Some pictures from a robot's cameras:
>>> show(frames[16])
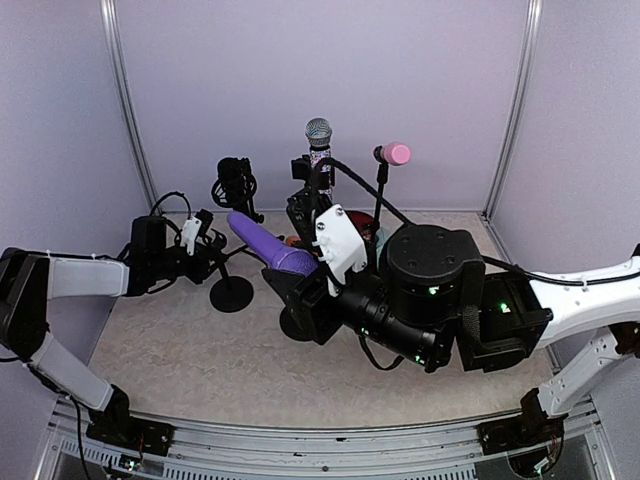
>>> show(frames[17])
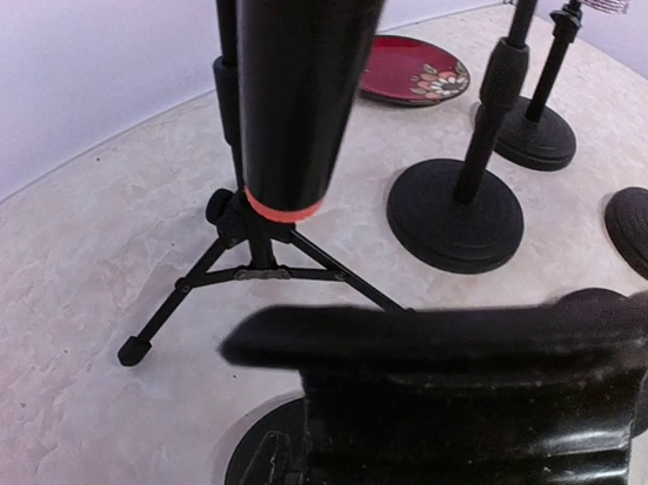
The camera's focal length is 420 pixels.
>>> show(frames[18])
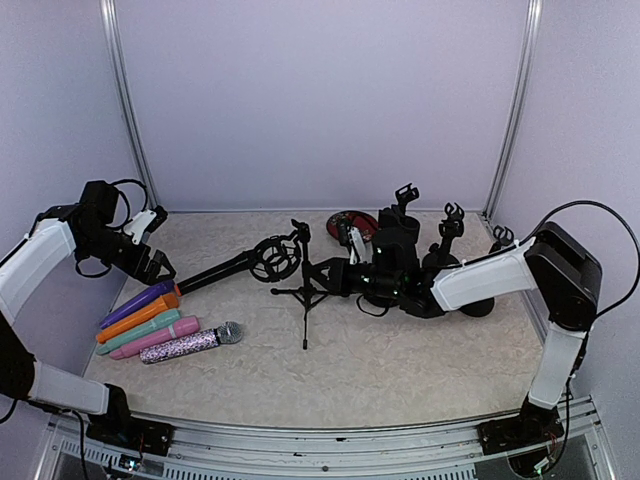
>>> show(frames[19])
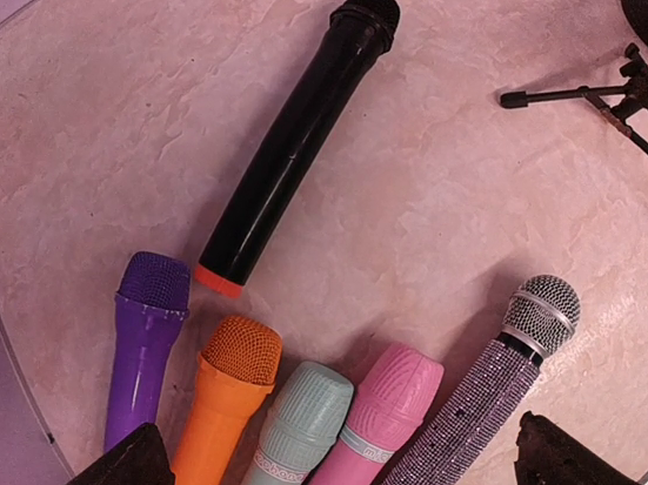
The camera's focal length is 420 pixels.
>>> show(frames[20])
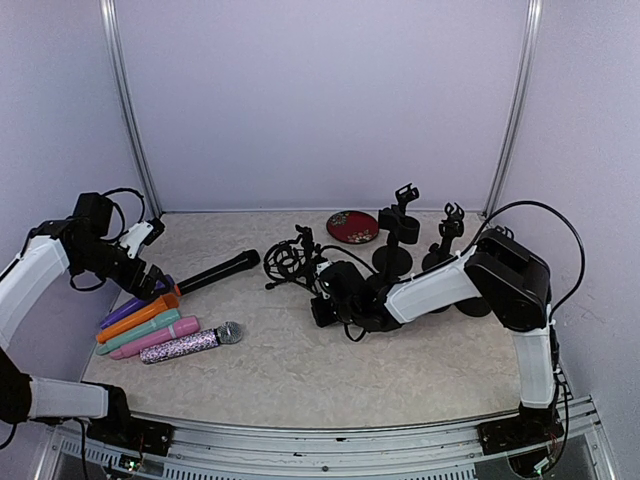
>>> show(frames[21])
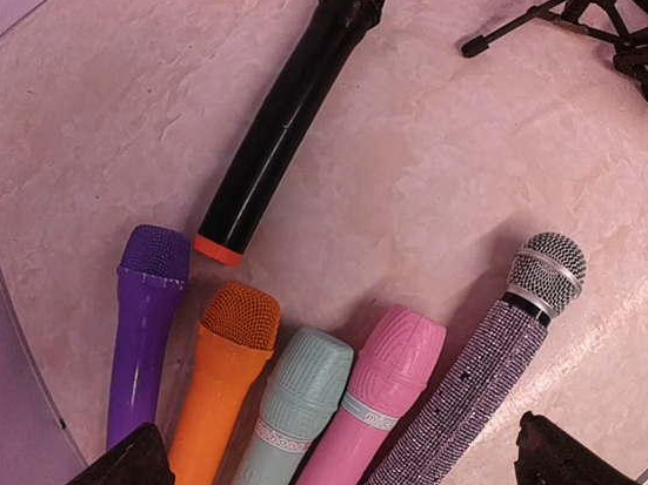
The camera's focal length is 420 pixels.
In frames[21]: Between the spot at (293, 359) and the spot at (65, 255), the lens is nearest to the spot at (293, 359).
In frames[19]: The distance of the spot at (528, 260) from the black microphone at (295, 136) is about 186 mm.
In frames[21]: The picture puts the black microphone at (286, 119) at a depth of 256 mm.
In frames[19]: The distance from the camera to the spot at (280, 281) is 275 mm.
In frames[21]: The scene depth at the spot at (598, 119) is 281 mm.
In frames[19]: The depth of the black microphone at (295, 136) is 254 mm.
